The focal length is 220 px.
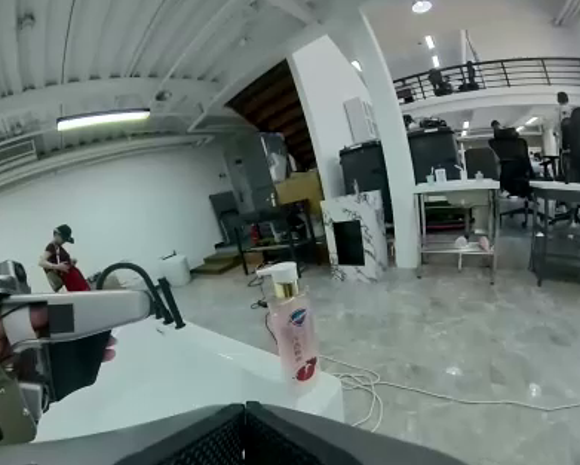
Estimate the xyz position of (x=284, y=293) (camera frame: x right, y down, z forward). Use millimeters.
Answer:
(-7, 86, 313)

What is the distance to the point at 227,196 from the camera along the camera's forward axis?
4.828 metres

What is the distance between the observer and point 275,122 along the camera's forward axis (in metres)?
3.961

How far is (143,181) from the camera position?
3.624 metres

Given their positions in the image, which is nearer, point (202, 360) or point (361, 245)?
point (202, 360)

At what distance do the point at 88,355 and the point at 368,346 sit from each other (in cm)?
134.2

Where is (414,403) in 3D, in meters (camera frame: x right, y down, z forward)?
(0.569, 0.671, 0.736)

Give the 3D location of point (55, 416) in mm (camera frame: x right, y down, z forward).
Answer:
(-735, 538, 306)

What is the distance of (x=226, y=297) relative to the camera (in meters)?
2.391

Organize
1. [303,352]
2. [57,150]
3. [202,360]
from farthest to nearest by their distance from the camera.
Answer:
1. [57,150]
2. [202,360]
3. [303,352]

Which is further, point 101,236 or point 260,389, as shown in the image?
point 101,236

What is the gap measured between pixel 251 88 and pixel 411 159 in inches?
98.66

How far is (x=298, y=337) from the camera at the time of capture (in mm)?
308

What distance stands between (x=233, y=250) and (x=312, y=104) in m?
2.816

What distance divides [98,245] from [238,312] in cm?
284.8

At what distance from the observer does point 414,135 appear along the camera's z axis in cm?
219.8

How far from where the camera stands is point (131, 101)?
2.539m

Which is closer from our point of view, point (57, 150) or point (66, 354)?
point (66, 354)

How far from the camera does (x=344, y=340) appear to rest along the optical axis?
4.176ft

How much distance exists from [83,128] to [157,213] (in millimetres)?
1894

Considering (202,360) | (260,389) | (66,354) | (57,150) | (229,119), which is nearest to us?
(66,354)

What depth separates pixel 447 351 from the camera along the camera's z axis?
99.7 cm

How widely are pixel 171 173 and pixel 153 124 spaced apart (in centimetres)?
96.8
